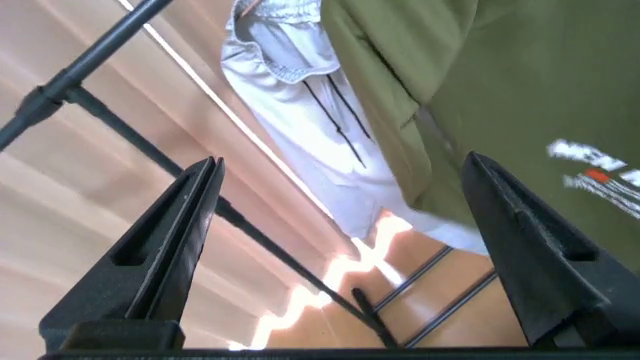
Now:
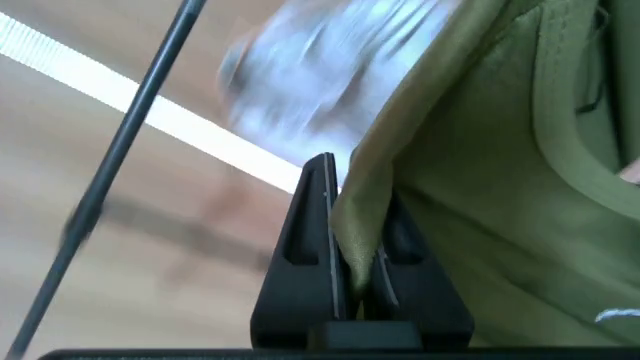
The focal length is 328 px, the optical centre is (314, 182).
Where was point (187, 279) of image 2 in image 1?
[115, 203]
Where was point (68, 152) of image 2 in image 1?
[28, 29]
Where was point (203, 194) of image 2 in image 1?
[160, 124]
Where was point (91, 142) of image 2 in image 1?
[58, 29]
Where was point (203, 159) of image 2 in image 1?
[171, 90]
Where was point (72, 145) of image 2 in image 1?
[35, 23]
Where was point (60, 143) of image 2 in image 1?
[21, 16]
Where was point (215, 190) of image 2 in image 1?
[173, 124]
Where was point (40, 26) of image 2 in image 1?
out of view
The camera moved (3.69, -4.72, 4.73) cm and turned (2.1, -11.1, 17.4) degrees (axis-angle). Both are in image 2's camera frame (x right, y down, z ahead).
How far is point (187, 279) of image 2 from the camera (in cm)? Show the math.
In image 1: (115, 203)
Lens distortion: small
With the camera's turn undone = (115, 203) rotated by (-2.1, 11.1, -17.4) degrees = (207, 257)
Shift in y = 257 - 279 = -22 px
Pixels from centre = 257 - 182 = 75 px
Depth = (focal length × move down - pixels from centre × move ahead) / shift = (328 × (-4.72) - 75 × 4.73) / (-22) = (-1548.16 - 354.75) / (-22) = -1902.91 / (-22) = 86.5 cm
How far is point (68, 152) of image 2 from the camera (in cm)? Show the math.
In image 1: (28, 29)
Lens distortion: small
With the camera's turn undone = (28, 29) rotated by (-2.1, 11.1, -17.4) degrees = (102, 133)
Shift in x = 102 - 68 = 34 px
Pixels from centre = 102 - 314 = -212 px
Depth = (focal length × move right - pixels from centre × move ahead) / shift = (328 × 3.69 - (-212) × 4.73) / 34 = (1210.32 - (-1002.76)) / 34 = 2213.08 / 34 = 65.1 cm
